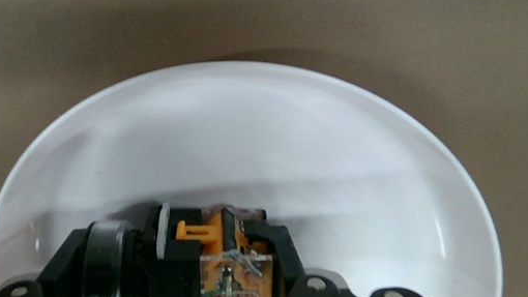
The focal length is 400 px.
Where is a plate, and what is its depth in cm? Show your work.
Pixel: (379, 206)
Edges: (15, 166), (488, 215)
Apparent span = sqrt((488 - 15)^2 + (215 - 166)^2) = 476 px
Actual span: about 15.8 cm
Distance = focal length * actual span / apparent span = 400 * 15.8 / 476 = 13.3 cm
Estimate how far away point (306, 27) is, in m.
0.135
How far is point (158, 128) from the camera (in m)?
0.143
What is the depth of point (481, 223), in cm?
13.3
